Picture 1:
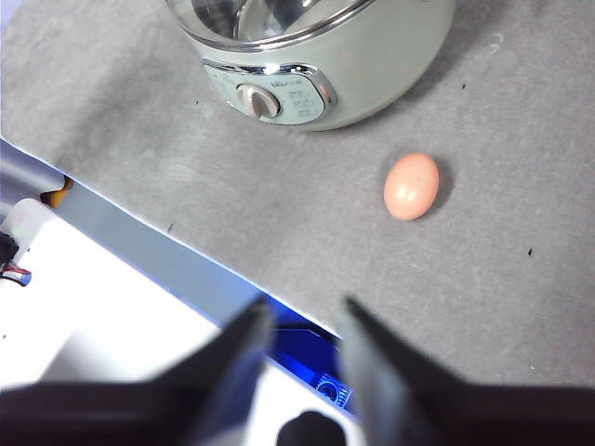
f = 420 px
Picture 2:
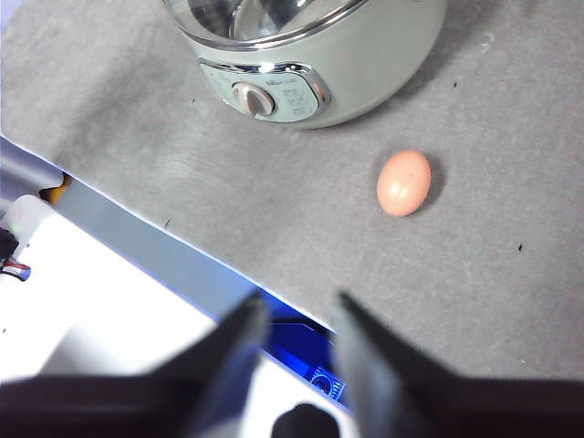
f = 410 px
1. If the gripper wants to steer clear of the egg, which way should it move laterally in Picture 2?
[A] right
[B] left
B
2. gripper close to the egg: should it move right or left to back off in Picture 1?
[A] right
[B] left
B
